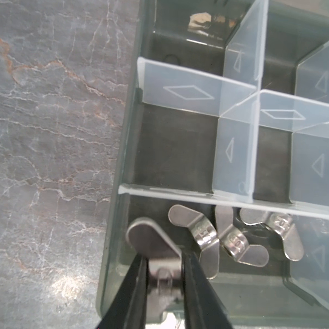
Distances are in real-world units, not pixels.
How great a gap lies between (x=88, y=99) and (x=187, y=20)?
3.94 inches

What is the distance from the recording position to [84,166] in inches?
5.80

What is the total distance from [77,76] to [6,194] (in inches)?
4.00

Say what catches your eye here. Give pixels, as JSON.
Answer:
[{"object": "silver wing nut", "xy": [147, 233]}]

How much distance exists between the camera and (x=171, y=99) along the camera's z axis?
5.47 inches

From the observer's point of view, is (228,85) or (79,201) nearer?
(228,85)

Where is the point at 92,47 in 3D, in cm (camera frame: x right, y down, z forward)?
(-6.1, -9.4, 15.4)

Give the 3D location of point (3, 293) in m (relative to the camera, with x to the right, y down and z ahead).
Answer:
(-0.116, 0.087, 0.134)

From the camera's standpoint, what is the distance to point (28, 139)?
0.468ft

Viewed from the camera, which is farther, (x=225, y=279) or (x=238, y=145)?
(x=225, y=279)

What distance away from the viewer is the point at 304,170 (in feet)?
0.50

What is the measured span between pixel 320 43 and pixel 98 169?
206mm

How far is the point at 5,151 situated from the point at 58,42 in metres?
0.09

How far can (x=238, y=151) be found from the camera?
120 mm

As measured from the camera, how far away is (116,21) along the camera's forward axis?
6.21 inches

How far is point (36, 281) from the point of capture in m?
0.14

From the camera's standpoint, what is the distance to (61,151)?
0.15 m
